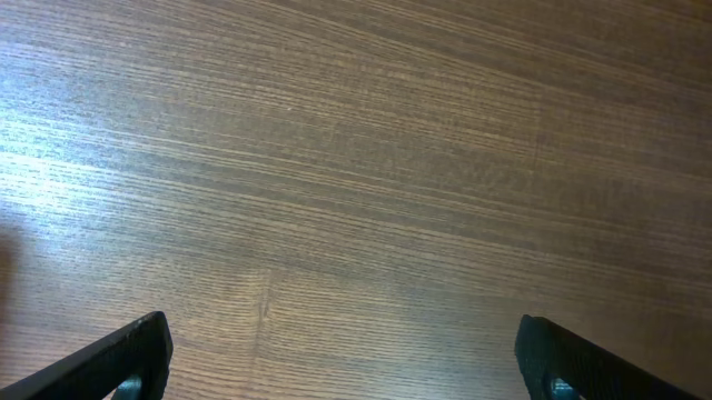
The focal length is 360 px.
Compute the norm of the vector from the spot at x=156, y=301 to the spot at x=655, y=85.
(a) 6.7 inches
(b) 14.8 inches
(c) 3.1 inches
b

What depth does the camera see the spot at x=128, y=32 at?
(a) 8.7 inches
(b) 5.1 inches
a

How far away from the viewer does the spot at x=514, y=263 sit?
(a) 9.6 inches
(b) 14.9 inches
a

Estimate depth: the spot at x=100, y=271.
(a) 14.5 inches
(b) 8.4 inches
b

